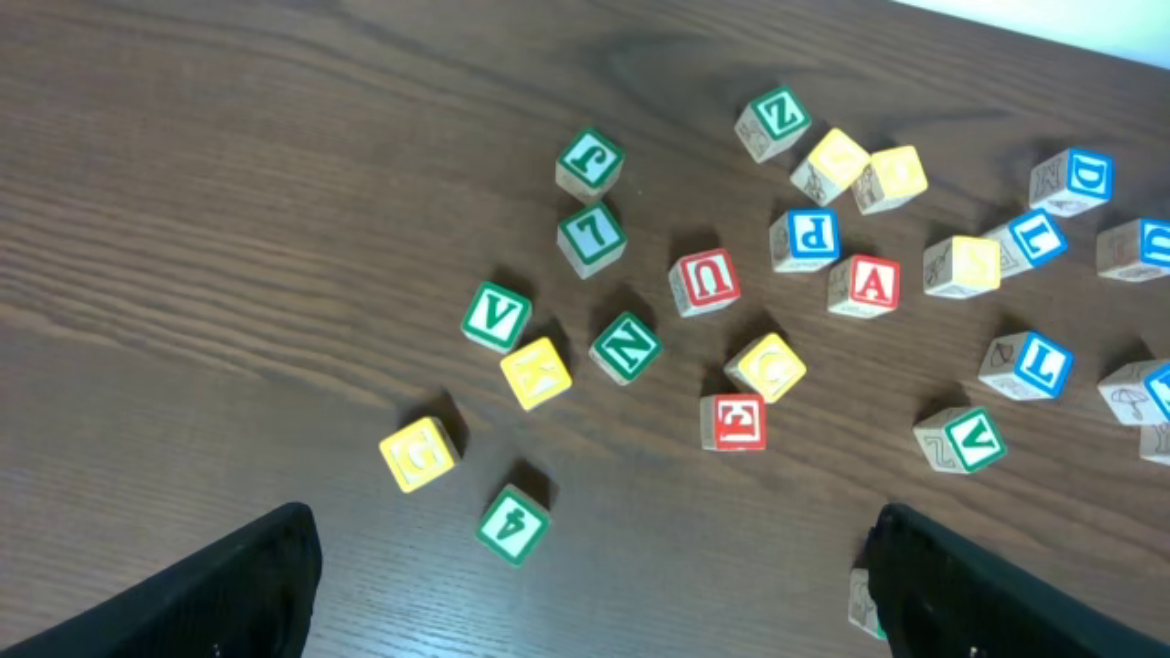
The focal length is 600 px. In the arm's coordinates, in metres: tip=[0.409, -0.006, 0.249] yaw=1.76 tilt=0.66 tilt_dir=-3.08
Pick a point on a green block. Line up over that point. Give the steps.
Green block: pixel (516, 523)
Where the gripper would land: (544, 474)
Offset right in the image ≈ -0.014 m
Offset up in the image ≈ -0.024 m
Image right, in the arm's axes = (cos(yaw), sin(yaw)) = (cos(1.76), sin(1.76)) = (-0.188, 0.982)
Image up, in the arm's axes = (-sin(yaw), cos(yaw)) = (-0.982, -0.188)
Move = offset right * image right + offset up * image up = -0.014 * (-0.188, 0.982) + (-0.024) * (-0.982, -0.188) = (0.026, -0.009) m
Target = tip + move = (0.409, -0.006) + (0.026, -0.009) = (0.435, -0.015) m
Distance to move = sqrt(0.026^2 + (-0.009)^2) = 0.028 m
Already lined up (within 0.02 m)? 0.028 >= 0.02, so no
